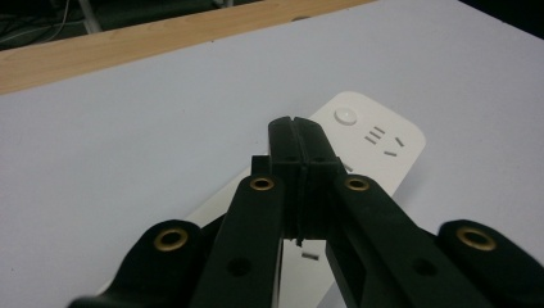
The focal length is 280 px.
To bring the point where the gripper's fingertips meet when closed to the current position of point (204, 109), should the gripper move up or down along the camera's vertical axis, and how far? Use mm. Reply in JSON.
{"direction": "up", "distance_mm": 37}

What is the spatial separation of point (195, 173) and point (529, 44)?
0.46 metres

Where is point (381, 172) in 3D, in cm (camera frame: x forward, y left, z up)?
(16.1, -6.3, -1.1)

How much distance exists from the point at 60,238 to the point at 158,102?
11.5cm

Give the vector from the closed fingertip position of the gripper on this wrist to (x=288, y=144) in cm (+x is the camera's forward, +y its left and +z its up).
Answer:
(-1.8, 0.5, 0.5)

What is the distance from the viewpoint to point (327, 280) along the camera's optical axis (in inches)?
4.70

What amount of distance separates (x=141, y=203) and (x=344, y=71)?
220 millimetres

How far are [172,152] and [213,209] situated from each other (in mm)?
77

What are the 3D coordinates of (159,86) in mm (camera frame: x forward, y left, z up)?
(232, 94, 57)

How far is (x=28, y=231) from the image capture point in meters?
0.15

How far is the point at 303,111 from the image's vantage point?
9.24 inches

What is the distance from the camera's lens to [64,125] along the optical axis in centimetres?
19.5

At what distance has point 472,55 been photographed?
0.33m

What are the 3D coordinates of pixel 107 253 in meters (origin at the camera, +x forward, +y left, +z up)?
(0.145, 0.087, -0.052)

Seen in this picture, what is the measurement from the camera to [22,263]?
138mm

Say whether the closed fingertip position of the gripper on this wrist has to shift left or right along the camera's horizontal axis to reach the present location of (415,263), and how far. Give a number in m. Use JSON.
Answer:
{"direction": "right", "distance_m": 0.017}

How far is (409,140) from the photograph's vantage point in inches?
7.11

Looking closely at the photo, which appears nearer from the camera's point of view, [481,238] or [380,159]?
[481,238]

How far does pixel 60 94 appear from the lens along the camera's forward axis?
0.21m

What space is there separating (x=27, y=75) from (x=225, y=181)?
0.22 m

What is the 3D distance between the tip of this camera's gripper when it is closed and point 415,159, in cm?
9.8

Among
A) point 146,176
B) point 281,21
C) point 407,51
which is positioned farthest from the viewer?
point 281,21

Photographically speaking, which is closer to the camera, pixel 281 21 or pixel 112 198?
pixel 112 198

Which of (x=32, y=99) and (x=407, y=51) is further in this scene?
(x=407, y=51)

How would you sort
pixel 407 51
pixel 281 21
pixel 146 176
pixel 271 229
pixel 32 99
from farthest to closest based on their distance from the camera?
1. pixel 281 21
2. pixel 407 51
3. pixel 32 99
4. pixel 146 176
5. pixel 271 229

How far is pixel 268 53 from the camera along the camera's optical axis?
28.4cm

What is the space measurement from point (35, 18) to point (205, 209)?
6.066ft
